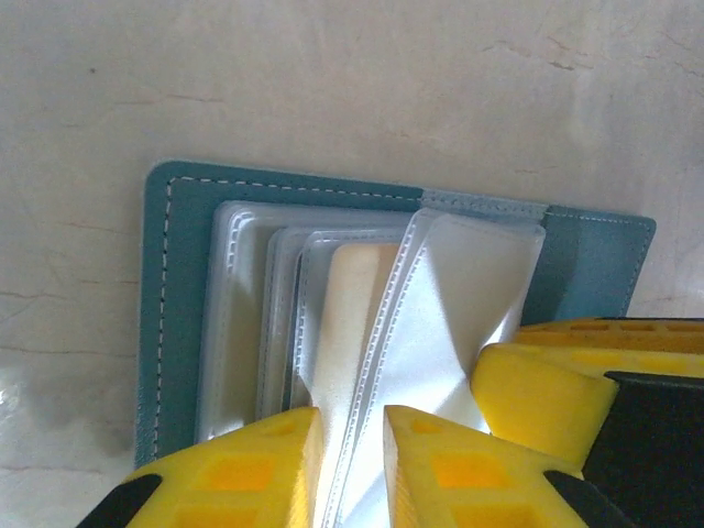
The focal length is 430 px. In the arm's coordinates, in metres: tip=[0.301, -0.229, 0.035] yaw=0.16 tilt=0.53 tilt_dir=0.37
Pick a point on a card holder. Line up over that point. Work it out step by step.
Card holder: at (460, 279)
Going straight down, the gripper lands at: (333, 410)
Error right in the image ≈ 0.035 m
Error up in the image ≈ 0.025 m
Image right, in the arm's axes = (cos(yaw), sin(yaw)) = (cos(0.16), sin(0.16)) = (0.987, 0.159)
Image up, in the arm's axes = (-sin(yaw), cos(yaw)) = (-0.159, 0.987)
Move = error right * image right + error up * image up = 0.035 * (0.987, 0.159) + 0.025 * (-0.159, 0.987) = (0.031, 0.030) m
Goal = tip + move = (0.301, -0.229) + (0.031, 0.030) = (0.332, -0.199) m
Distance to move = sqrt(0.031^2 + 0.030^2) = 0.043 m
Lined up before moving (within 0.02 m)? 0.043 >= 0.02, so no
